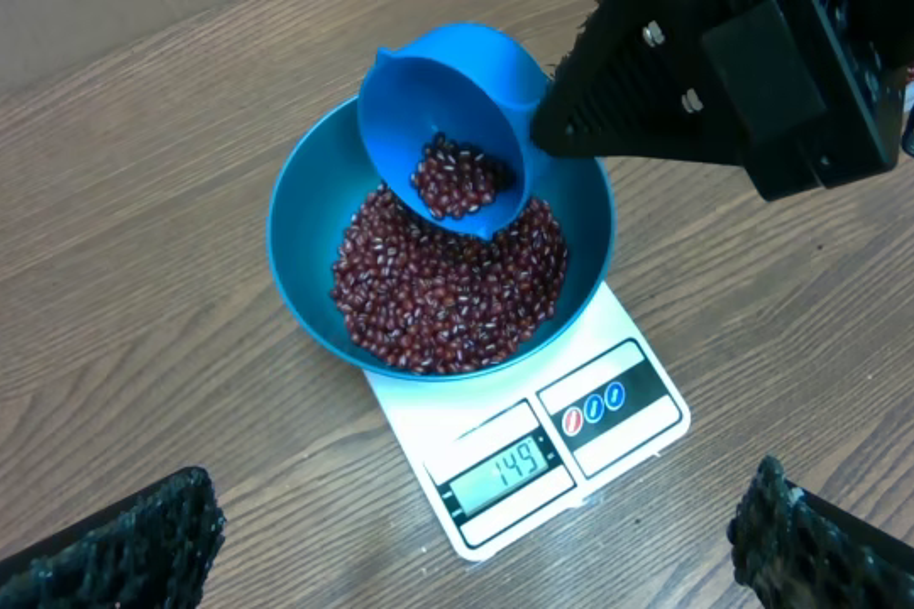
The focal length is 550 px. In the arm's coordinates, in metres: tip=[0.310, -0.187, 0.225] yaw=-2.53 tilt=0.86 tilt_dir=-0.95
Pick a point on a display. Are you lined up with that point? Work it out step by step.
Display: pixel (513, 467)
Where the gripper would land if lowered straight down: (488, 524)
Error right in the picture ≈ 0.013 m
Error up in the picture ≈ 0.030 m
Picture right, in the arm's axes = (cos(yaw), sin(yaw)) = (cos(-2.53), sin(-2.53)) = (-0.819, -0.574)
Picture up, in the arm's axes = (-sin(yaw), cos(yaw)) = (0.574, -0.819)
Move = error right × picture right + error up × picture up = 0.013 × (-0.819, -0.574) + 0.030 × (0.574, -0.819) = (0.007, -0.032) m
Target = tip + move = (0.310, -0.187) + (0.007, -0.032) = (0.317, -0.219) m
Distance to move = √(0.007² + (-0.032)²) = 0.033 m
Lined up (within 0.02 m)? 0.033 ≥ 0.02, so no
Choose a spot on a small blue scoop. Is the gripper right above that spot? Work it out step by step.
Small blue scoop: pixel (427, 83)
Where the gripper would land if lowered straight down: (488, 524)
Error right in the picture ≈ -0.029 m
Error up in the picture ≈ 0.180 m
Picture right, in the arm's axes = (cos(yaw), sin(yaw)) = (cos(-2.53), sin(-2.53)) = (-0.819, -0.574)
Picture up, in the arm's axes = (-sin(yaw), cos(yaw)) = (0.574, -0.819)
Move = error right × picture right + error up × picture up = -0.029 × (-0.819, -0.574) + 0.180 × (0.574, -0.819) = (0.127, -0.131) m
Target = tip + move = (0.310, -0.187) + (0.127, -0.131) = (0.437, -0.318) m
Distance to move = √(0.127² + (-0.131)²) = 0.182 m
Lined up (within 0.02 m)? 0.182 ≥ 0.02, so no
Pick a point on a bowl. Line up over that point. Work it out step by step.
Bowl: pixel (325, 183)
Where the gripper would land if lowered straight down: (488, 524)
Error right in the picture ≈ -0.091 m
Error up in the picture ≈ 0.172 m
Picture right, in the arm's axes = (cos(yaw), sin(yaw)) = (cos(-2.53), sin(-2.53)) = (-0.819, -0.574)
Picture up, in the arm's axes = (-sin(yaw), cos(yaw)) = (0.574, -0.819)
Move = error right × picture right + error up × picture up = -0.091 × (-0.819, -0.574) + 0.172 × (0.574, -0.819) = (0.173, -0.089) m
Target = tip + move = (0.310, -0.187) + (0.173, -0.089) = (0.483, -0.276) m
Distance to move = √(0.173² + (-0.089)²) = 0.195 m
Lined up already (within 0.02 m)? 0.195 ≥ 0.02, so no
